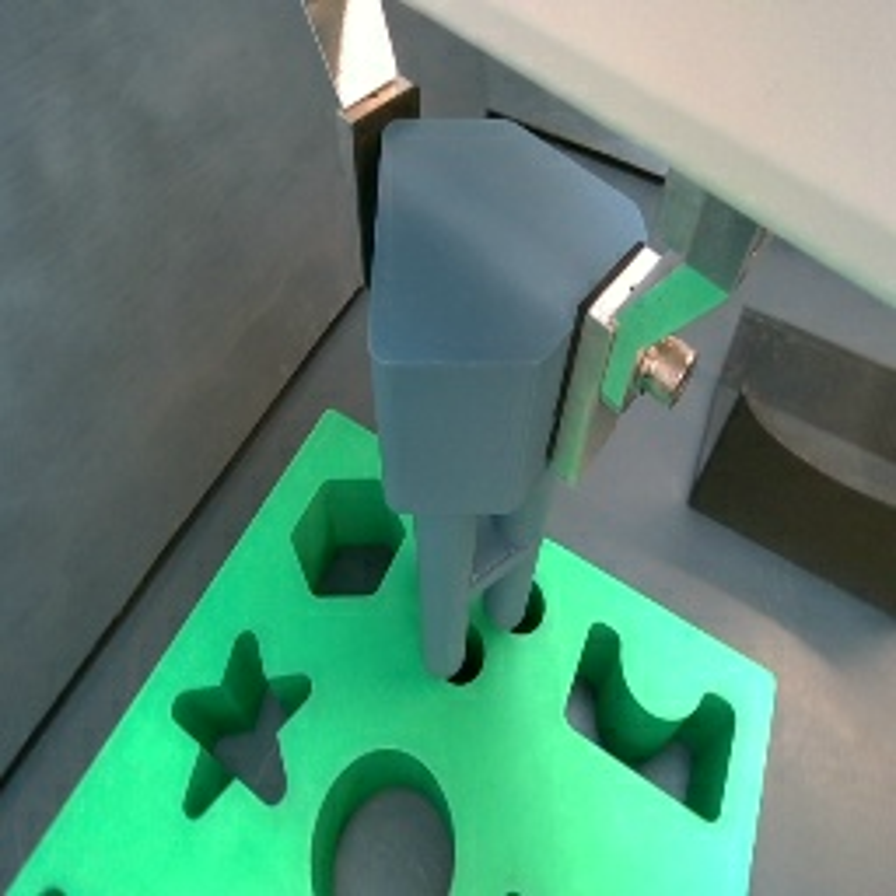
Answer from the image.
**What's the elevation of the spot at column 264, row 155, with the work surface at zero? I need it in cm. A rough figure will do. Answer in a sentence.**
Its height is 9 cm.

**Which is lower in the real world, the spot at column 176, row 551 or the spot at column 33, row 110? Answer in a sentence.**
It's the spot at column 176, row 551.

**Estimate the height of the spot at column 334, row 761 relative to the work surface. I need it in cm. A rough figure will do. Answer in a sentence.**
It's 5 cm up.

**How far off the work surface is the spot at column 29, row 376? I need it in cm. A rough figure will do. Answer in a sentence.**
Its height is 10 cm.

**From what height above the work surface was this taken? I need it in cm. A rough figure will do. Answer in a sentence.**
It's 28 cm up.

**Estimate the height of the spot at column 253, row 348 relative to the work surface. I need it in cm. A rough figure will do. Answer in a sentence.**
Its height is 3 cm.

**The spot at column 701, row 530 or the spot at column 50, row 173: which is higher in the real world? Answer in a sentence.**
The spot at column 50, row 173 is higher.

